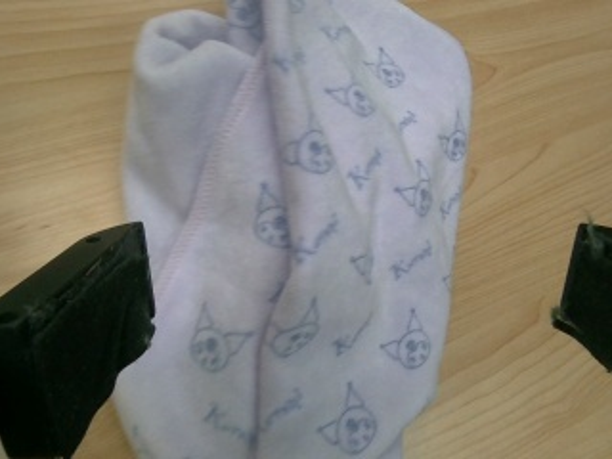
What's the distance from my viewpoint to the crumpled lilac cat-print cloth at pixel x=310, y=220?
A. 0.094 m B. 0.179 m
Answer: B
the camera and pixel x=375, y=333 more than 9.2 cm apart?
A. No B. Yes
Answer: B
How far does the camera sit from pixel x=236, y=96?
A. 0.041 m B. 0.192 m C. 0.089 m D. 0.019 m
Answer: B
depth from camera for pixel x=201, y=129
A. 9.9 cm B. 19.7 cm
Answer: B
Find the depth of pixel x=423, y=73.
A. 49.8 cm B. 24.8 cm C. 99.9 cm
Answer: B
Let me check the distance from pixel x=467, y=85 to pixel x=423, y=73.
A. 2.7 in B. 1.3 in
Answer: B
